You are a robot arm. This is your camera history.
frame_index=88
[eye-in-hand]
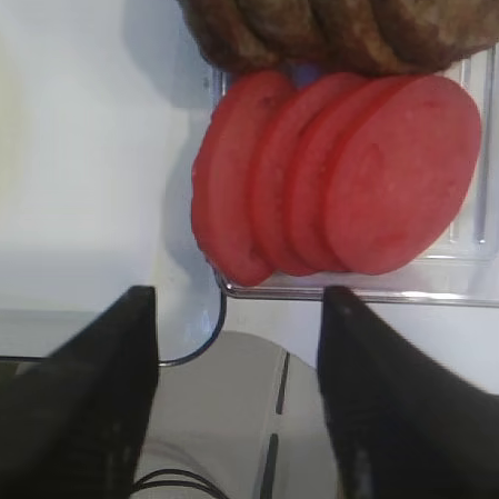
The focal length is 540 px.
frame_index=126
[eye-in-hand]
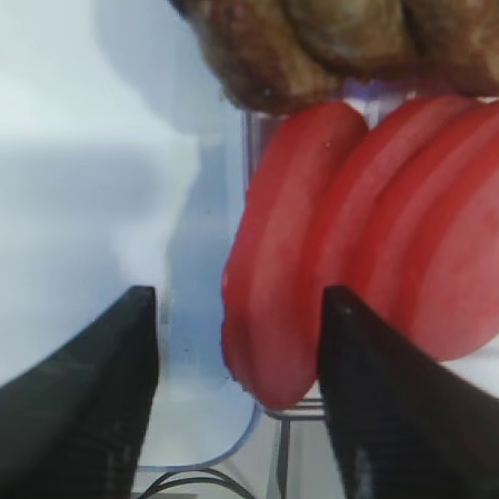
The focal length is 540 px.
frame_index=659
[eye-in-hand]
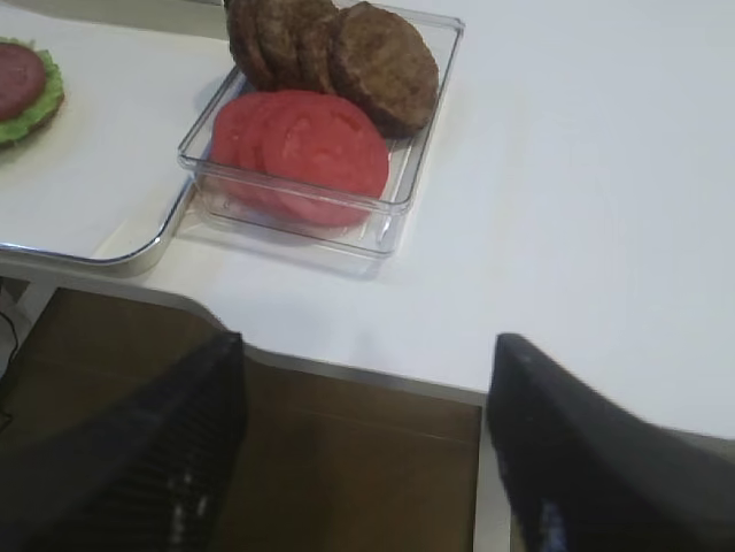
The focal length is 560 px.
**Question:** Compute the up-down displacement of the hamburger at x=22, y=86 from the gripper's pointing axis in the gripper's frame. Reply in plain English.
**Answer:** Estimate: 3.8 cm up.

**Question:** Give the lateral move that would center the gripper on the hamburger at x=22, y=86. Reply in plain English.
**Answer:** About 21.9 cm to the left, I think.

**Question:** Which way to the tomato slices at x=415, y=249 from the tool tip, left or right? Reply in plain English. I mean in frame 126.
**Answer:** It's right for the tomato slices at x=415, y=249.

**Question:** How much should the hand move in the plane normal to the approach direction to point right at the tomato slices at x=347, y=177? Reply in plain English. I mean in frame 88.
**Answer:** 4.0 cm to the right and 0.9 cm up should do it.

